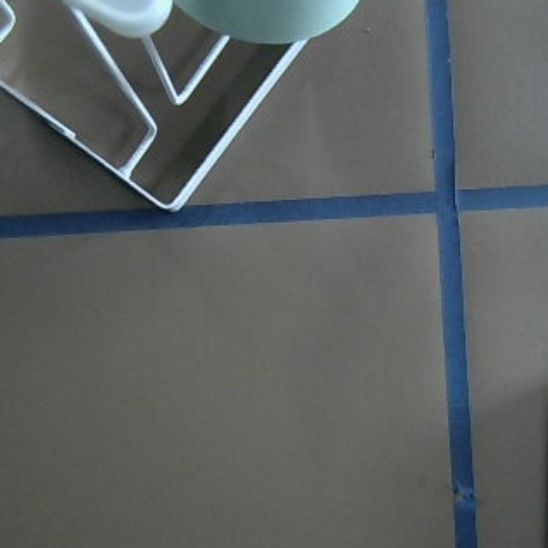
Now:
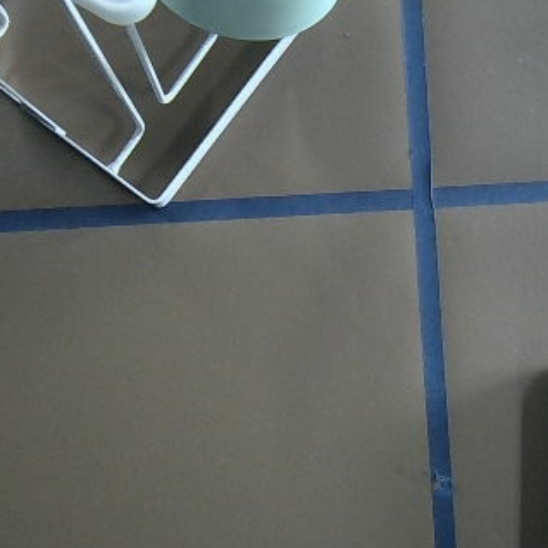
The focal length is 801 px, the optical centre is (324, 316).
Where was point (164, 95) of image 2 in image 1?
[177, 96]
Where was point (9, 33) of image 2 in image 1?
[15, 31]
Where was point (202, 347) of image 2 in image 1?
[217, 356]
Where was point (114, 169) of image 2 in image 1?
[125, 173]
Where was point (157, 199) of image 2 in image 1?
[170, 203]
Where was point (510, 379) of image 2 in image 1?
[536, 390]
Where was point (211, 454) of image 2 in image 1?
[226, 466]
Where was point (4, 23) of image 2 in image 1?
[9, 20]
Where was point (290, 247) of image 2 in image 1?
[308, 253]
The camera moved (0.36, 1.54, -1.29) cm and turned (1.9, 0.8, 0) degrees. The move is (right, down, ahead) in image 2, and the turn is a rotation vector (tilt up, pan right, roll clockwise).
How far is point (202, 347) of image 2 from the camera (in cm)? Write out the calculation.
In image 1: (217, 356)
Lens distortion: small
With the camera's turn undone = (217, 356) rotated by (-1.9, -0.8, 0) degrees = (205, 383)
Parallax in y = 383 - 347 = 36 px
Pixels from centre = 383 - 316 = 67 px
Depth = (focal length * move down - pixels from centre * move ahead) / parallax = (801 * 1.54 - 67 * (-1.29)) / 36 = (1233.54 - (-86.43)) / 36 = 1319.97 / 36 = 36.7 cm
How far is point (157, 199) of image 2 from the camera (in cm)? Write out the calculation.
In image 1: (170, 203)
Lens distortion: small
With the camera's turn undone = (170, 203) rotated by (-1.9, -0.8, 0) degrees = (159, 230)
Parallax in y = 230 - 199 = 31 px
Pixels from centre = 230 - 316 = -86 px
Depth = (focal length * move down - pixels from centre * move ahead) / parallax = (801 * 1.54 - (-86) * (-1.29)) / 31 = (1233.54 - 110.94) / 31 = 1122.6 / 31 = 36.2 cm
